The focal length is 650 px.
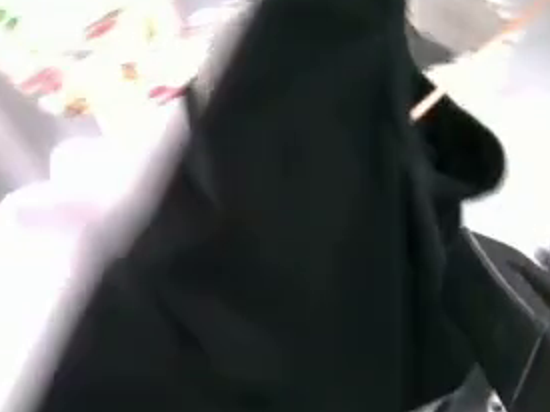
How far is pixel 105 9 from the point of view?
76.5cm

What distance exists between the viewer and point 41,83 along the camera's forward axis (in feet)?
2.769

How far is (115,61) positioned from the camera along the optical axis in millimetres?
819

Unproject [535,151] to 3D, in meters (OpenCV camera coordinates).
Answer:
(0.510, -0.104, 1.436)

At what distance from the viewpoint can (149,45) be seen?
80.1 centimetres

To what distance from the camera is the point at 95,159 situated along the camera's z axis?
162.3cm

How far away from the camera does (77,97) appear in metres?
0.861

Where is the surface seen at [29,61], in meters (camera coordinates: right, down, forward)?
(-0.317, -0.189, 0.811)

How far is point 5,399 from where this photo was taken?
1240 mm

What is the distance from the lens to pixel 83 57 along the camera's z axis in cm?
81.5

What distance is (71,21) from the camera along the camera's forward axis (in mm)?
769
